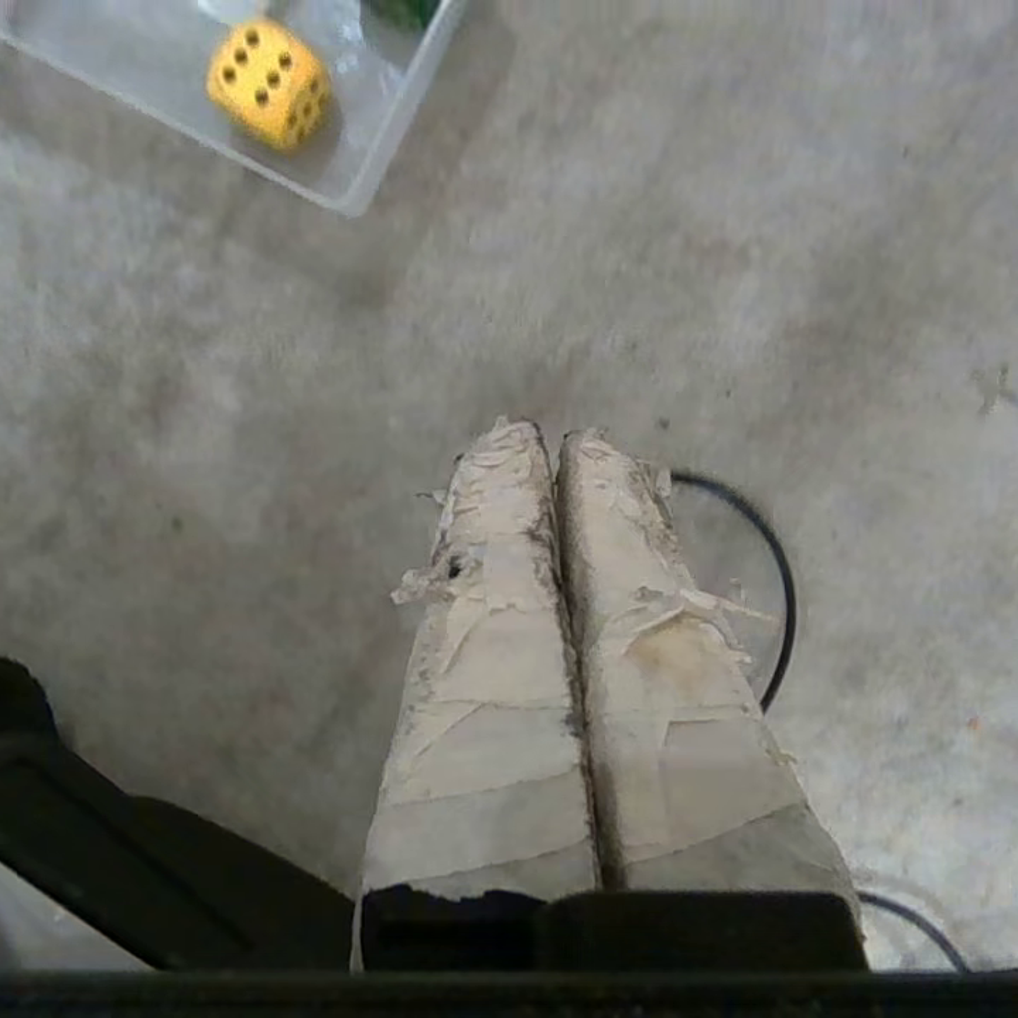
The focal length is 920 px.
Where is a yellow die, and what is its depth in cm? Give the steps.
Position in the image: (272, 82)
Edges: (232, 121), (310, 48)
Size in the image = sqrt((310 - 232)^2 + (121 - 48)^2) = 107 px
Real size: about 5.7 cm
Depth = focal length * real size / size in the image = 920 * 5.7 / 107 = 49.0 cm
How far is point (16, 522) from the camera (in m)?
0.57
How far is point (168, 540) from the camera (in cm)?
56.3
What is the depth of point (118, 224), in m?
0.55
